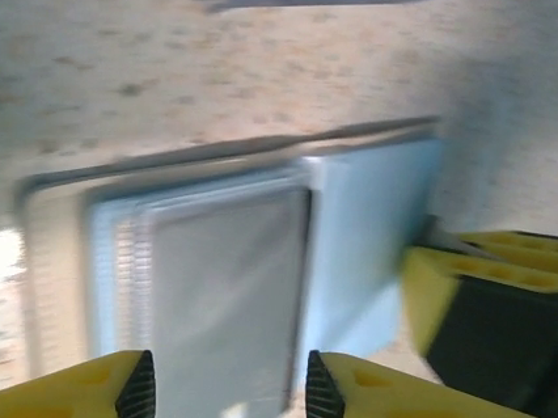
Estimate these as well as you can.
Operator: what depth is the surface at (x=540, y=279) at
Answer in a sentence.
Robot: In camera coordinates, the surface at (x=540, y=279) has a depth of 177 mm.
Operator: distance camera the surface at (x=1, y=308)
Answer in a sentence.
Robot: Relative to the camera, the surface at (x=1, y=308) sits at a depth of 114 mm.
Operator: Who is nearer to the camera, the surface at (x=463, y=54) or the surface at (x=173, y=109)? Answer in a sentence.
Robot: Of the surface at (x=463, y=54) and the surface at (x=173, y=109), the lower depth value goes to the surface at (x=173, y=109).
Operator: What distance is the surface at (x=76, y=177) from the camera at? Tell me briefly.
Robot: The depth of the surface at (x=76, y=177) is 114 mm.
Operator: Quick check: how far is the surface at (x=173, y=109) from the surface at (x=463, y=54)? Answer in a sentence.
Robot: The surface at (x=173, y=109) and the surface at (x=463, y=54) sit about 127 mm from each other.
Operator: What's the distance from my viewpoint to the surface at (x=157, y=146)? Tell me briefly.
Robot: The surface at (x=157, y=146) is at a depth of 126 mm.
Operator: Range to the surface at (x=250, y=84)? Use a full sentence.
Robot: The distance from the camera to the surface at (x=250, y=84) comes out to 138 mm.
